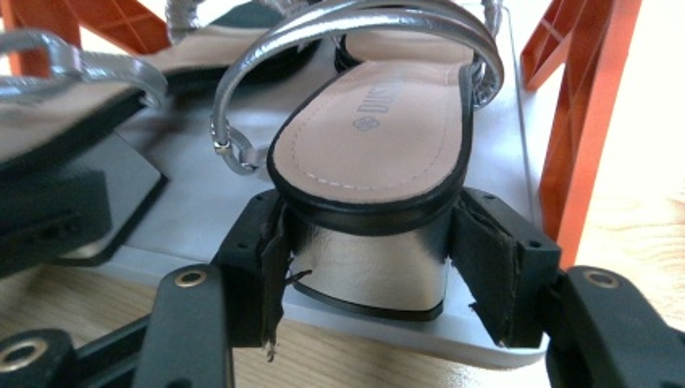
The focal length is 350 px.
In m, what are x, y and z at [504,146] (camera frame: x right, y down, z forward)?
(0.076, -0.022, 0.163)

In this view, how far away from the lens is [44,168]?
11.1cm

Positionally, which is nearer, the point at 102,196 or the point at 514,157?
the point at 102,196

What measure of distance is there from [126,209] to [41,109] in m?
0.046

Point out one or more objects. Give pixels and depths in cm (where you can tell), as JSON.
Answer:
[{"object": "loose buckle strap", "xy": [235, 146]}, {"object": "low shelf", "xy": [495, 154], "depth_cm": 16.0}]

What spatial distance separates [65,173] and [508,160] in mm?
171

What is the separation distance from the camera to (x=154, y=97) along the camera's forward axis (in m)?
0.132

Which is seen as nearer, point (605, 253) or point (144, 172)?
point (605, 253)

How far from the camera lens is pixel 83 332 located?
0.433ft

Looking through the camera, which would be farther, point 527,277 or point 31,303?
point 31,303

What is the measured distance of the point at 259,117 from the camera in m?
0.195

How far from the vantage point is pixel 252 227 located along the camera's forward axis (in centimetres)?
7.6

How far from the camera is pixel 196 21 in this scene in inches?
9.60

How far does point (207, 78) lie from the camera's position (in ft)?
0.613

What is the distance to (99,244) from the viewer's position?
0.434 ft

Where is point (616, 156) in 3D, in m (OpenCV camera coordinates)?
(0.129, -0.018, 0.164)

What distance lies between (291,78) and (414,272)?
168mm

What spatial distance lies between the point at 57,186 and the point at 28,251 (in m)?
0.021
